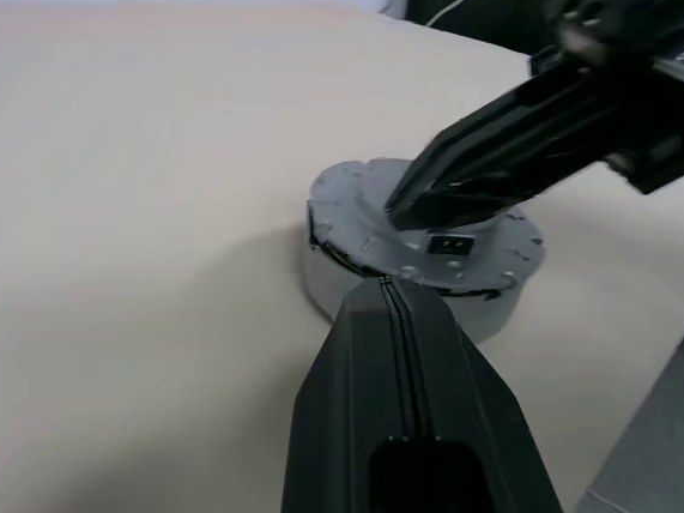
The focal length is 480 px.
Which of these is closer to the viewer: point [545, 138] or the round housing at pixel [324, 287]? point [545, 138]
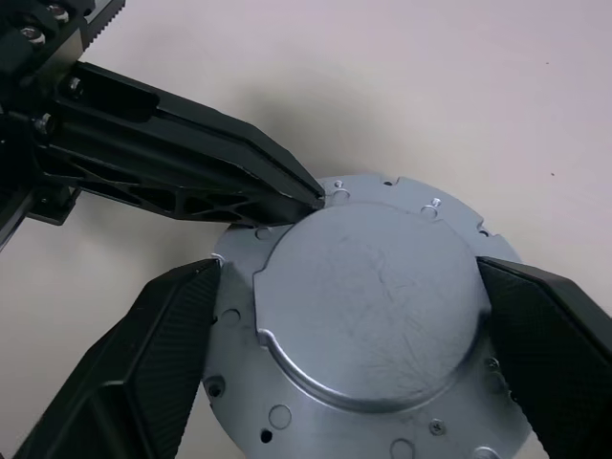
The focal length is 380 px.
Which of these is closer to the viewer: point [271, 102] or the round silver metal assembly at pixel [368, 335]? the round silver metal assembly at pixel [368, 335]
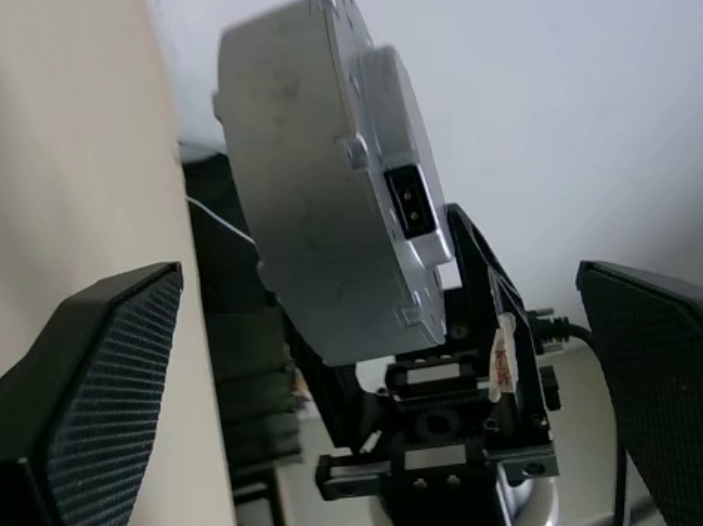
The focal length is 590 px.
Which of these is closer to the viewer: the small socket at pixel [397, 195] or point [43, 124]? the small socket at pixel [397, 195]
